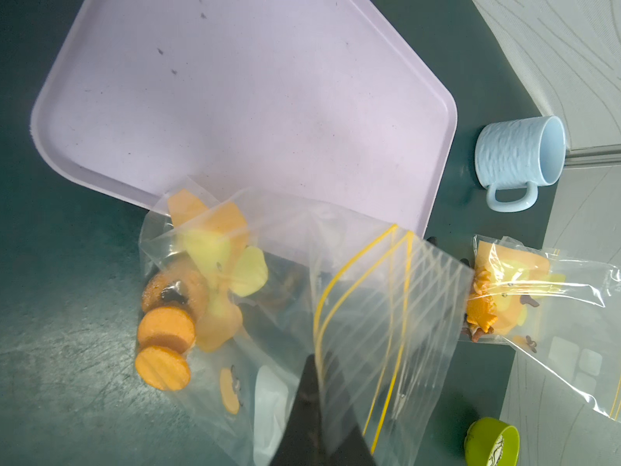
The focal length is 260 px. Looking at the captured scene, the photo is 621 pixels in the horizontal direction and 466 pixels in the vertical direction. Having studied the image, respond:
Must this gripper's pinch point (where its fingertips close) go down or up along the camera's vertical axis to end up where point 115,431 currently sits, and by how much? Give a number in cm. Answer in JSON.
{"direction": "down", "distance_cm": 9.9}

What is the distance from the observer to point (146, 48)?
19.5 centimetres

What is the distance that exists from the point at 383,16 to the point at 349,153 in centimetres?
14.8

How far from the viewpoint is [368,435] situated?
0.849ft

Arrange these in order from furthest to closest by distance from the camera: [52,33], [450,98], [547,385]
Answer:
[547,385], [450,98], [52,33]

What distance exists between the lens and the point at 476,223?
0.43 meters

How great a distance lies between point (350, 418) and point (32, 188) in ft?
0.77

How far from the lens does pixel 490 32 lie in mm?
397

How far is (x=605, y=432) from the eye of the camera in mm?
455

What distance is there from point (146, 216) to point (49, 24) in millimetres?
127

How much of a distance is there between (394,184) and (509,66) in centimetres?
33.9

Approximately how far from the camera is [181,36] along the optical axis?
204 mm

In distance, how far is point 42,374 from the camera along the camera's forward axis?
0.631 ft

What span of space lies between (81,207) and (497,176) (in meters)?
0.50

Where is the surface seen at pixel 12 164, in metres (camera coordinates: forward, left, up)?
(0.172, 0.190, 0.041)

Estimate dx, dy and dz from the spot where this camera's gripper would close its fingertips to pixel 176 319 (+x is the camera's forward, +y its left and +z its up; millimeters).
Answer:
(86, 94, -8)

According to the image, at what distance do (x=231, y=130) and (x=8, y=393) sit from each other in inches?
9.11

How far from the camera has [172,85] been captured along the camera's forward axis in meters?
0.20

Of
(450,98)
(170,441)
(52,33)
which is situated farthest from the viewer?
(450,98)

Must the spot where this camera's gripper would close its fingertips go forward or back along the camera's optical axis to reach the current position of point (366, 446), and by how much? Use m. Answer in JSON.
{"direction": "back", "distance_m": 0.036}

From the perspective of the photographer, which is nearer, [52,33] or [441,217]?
[52,33]

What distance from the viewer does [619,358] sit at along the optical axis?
323mm

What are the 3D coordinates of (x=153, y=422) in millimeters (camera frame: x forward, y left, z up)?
(229, 131, -149)

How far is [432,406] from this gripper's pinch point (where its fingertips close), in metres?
0.35

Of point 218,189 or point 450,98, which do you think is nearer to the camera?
point 218,189

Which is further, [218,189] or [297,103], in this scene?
[297,103]

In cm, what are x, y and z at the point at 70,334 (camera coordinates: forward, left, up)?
(19.6, 17.2, -6.8)
